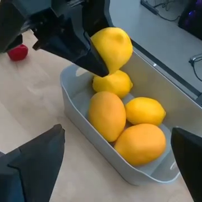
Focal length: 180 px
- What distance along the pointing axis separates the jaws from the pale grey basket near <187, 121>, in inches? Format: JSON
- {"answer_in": 6}
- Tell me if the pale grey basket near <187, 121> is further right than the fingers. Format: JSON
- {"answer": true}
